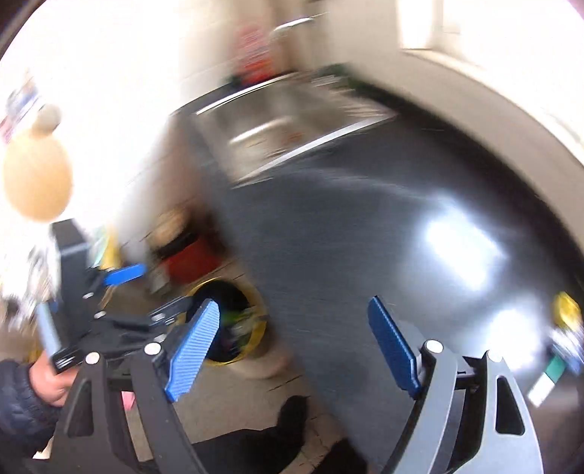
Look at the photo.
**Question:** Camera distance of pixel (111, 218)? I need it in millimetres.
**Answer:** 923mm.

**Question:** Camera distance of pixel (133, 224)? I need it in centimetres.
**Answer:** 102.3cm.

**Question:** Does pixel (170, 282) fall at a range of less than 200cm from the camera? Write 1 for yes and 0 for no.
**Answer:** 1

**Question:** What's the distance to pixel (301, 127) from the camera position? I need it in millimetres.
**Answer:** 750mm.

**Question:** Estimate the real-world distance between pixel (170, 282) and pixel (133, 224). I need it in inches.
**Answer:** 14.7in.

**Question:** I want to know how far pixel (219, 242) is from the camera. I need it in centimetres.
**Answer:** 118.0cm.

